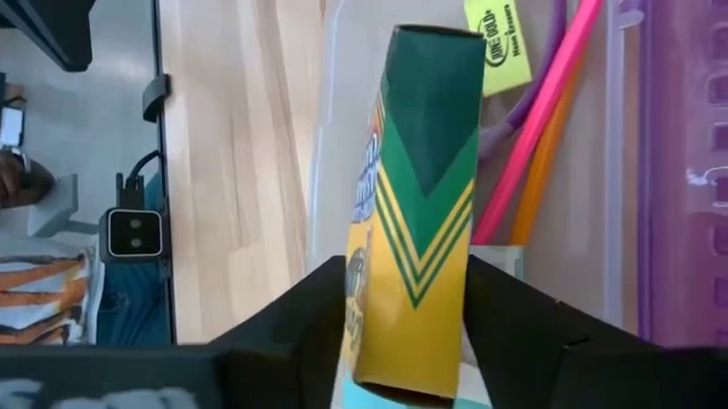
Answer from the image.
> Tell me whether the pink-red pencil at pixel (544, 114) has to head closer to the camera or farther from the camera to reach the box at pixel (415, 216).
closer
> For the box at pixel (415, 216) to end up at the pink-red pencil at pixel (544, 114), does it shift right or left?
right
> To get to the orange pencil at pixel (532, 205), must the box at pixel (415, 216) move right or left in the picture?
right
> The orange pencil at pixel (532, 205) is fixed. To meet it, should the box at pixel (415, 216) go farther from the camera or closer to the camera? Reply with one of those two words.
farther
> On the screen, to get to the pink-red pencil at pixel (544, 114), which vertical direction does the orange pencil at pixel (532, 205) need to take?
up
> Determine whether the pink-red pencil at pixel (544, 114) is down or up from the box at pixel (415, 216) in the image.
up
